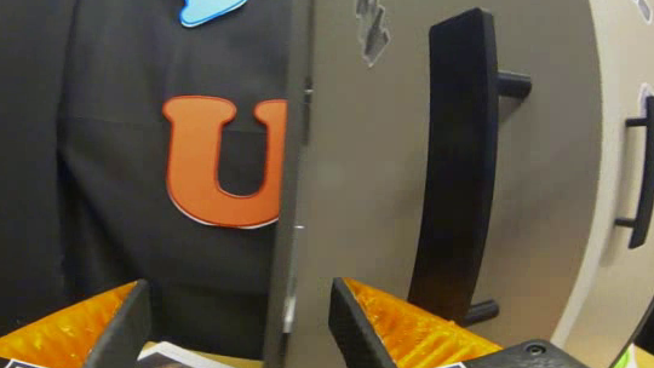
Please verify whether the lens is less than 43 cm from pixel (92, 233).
No
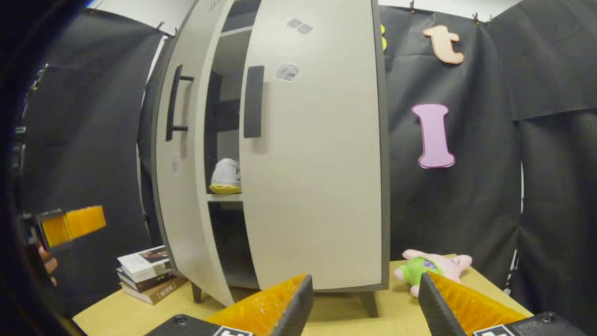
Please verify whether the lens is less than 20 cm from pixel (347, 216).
No
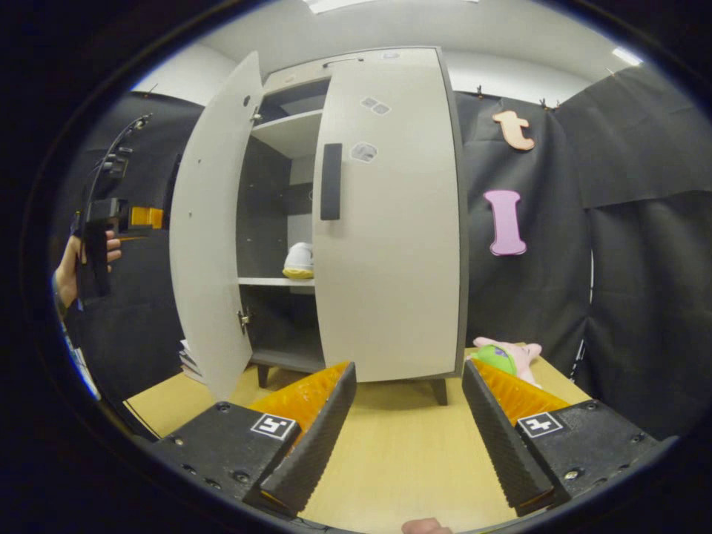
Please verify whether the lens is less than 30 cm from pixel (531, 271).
No
